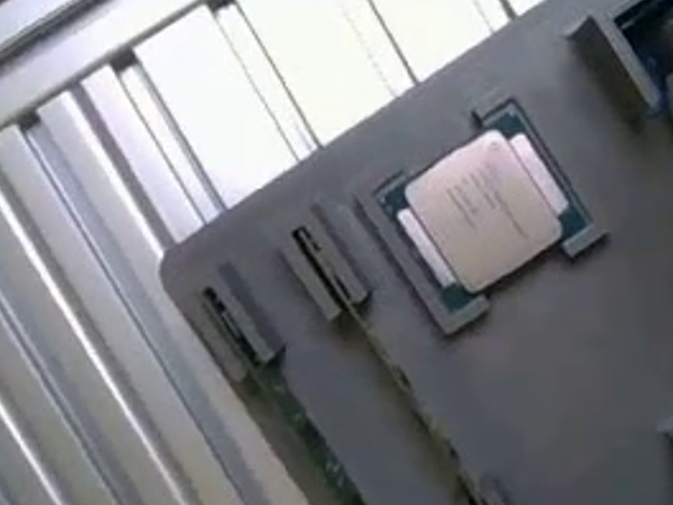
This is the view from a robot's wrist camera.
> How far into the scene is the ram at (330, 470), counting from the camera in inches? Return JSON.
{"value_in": 13.1}
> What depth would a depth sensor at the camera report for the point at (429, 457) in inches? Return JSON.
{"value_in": 13.4}
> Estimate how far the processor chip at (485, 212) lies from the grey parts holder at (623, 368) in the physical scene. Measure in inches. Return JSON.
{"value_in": 2.9}
